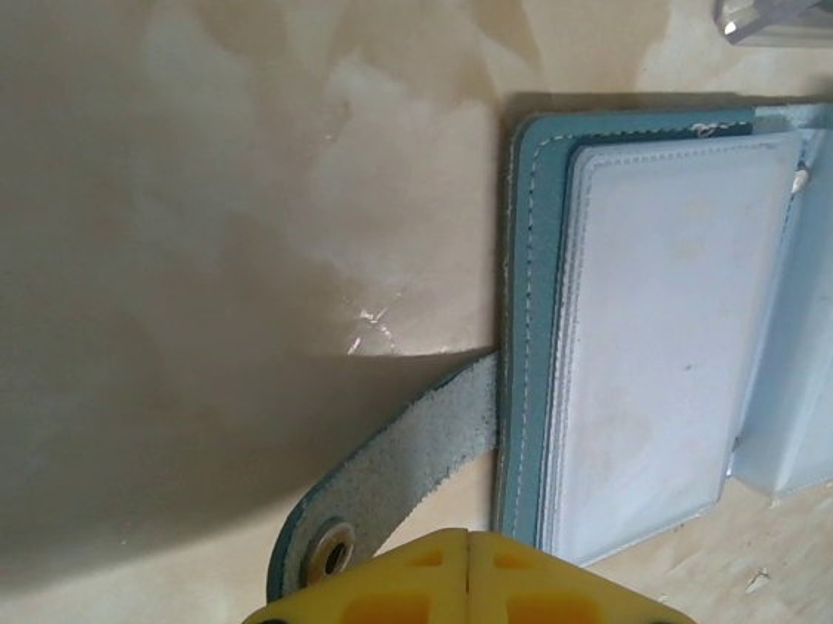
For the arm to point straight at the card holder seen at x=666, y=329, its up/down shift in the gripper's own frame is two centimetres up.
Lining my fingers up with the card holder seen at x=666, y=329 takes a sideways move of four centimetres to the right.
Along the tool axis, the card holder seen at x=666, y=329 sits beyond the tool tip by four centimetres.
